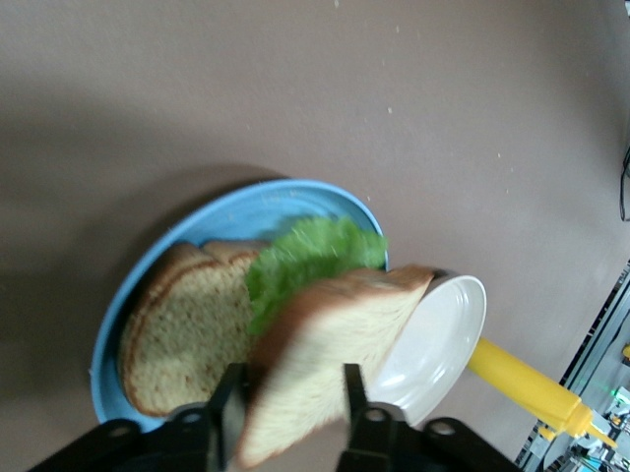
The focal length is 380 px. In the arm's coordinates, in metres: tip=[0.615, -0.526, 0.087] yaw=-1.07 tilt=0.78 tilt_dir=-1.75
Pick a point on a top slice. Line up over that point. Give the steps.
Top slice: pixel (335, 344)
Where the gripper would land: (294, 384)
Offset right in the image ≈ 0.020 m
Offset up in the image ≈ 0.014 m
Image right, in the arm's axes = (cos(yaw), sin(yaw)) = (cos(-1.07), sin(-1.07)) = (0.480, -0.877)
Image up, in the arm's axes = (-sin(yaw), cos(yaw)) = (0.877, 0.480)
Move = offset right × image right + offset up × image up = 0.020 × (0.480, -0.877) + 0.014 × (0.877, 0.480) = (0.022, -0.011) m
Target = tip + move = (0.615, -0.526) + (0.022, -0.011) = (0.637, -0.537) m
Length of the move = √(0.022² + (-0.011)²) = 0.025 m
Lined up before the move (within 0.02 m)? 0.025 ≥ 0.02, so no
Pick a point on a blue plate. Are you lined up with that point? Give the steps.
Blue plate: pixel (247, 211)
Where the gripper would land: (294, 384)
Offset right in the image ≈ 0.030 m (as if seen from straight overhead; perspective puts the point's pixel left of the landing spot)
Offset up in the image ≈ 0.040 m
Image right, in the arm's axes = (cos(yaw), sin(yaw)) = (cos(-1.07), sin(-1.07)) = (0.480, -0.877)
Image up, in the arm's axes = (-sin(yaw), cos(yaw)) = (0.877, 0.480)
Move = offset right × image right + offset up × image up = 0.030 × (0.480, -0.877) + 0.040 × (0.877, 0.480) = (0.049, -0.007) m
Target = tip + move = (0.615, -0.526) + (0.049, -0.007) = (0.664, -0.533) m
Length of the move = √(0.049² + (-0.007)²) = 0.049 m
Lined up (within 0.02 m)? 0.049 ≥ 0.02, so no
